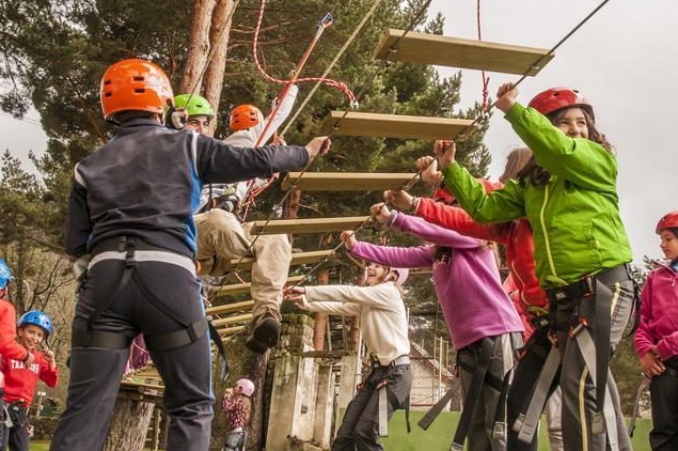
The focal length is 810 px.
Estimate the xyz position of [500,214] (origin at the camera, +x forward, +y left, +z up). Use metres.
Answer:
(4.24, -0.84, 0.06)

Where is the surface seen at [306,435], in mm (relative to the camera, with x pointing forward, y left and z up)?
(24997, 988, -6423)

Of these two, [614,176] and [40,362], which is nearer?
[614,176]

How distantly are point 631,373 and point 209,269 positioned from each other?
41707mm

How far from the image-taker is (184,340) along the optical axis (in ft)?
10.4

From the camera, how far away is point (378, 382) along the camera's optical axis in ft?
19.9

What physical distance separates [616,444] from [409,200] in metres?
1.95

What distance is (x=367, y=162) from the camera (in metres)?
20.2

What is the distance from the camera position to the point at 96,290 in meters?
3.14

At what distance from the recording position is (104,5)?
16342 mm

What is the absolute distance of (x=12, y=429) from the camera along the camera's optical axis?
7.24 metres

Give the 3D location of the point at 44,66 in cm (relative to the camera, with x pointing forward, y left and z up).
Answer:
(1707, 629, 338)

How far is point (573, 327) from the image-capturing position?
354 centimetres

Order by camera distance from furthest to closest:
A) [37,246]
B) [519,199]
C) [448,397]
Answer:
[37,246]
[448,397]
[519,199]

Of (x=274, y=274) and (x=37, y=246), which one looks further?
(x=37, y=246)

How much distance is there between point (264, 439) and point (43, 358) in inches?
703

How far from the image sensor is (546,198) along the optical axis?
3804mm

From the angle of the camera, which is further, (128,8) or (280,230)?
(128,8)

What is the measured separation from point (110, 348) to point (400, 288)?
154 inches

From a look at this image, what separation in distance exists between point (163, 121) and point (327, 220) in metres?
2.84

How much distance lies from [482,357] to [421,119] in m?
1.48

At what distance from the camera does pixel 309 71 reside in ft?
54.7

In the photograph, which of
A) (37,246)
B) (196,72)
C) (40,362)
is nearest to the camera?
(40,362)
